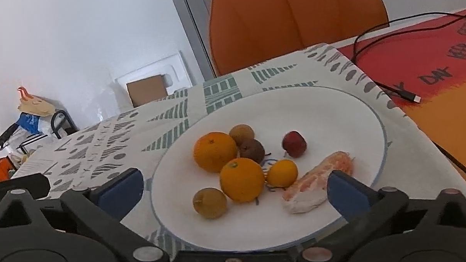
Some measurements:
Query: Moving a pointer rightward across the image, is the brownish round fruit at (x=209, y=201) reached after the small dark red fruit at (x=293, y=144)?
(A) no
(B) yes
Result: A
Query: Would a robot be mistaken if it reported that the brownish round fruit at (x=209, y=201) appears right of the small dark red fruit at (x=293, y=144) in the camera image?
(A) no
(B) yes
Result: B
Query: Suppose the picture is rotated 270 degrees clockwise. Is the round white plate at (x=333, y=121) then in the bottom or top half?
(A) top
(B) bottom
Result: A
